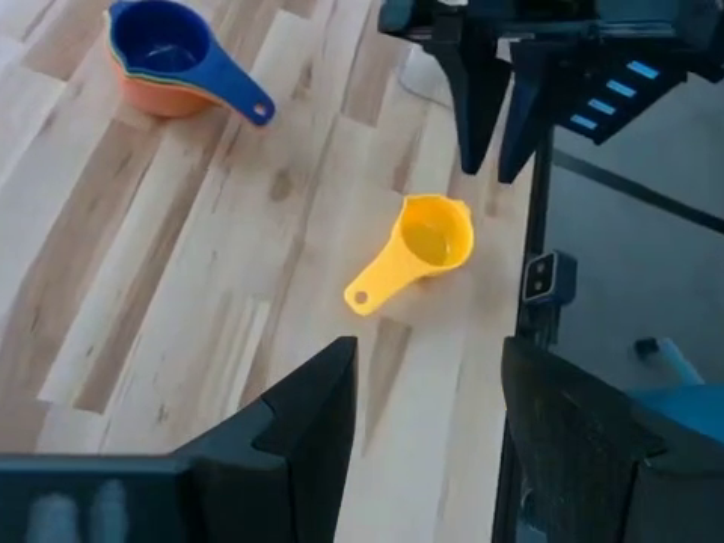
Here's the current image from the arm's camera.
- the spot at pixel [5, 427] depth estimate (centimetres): 34.1
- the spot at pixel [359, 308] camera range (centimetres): 40.7
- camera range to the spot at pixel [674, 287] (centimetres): 167.8
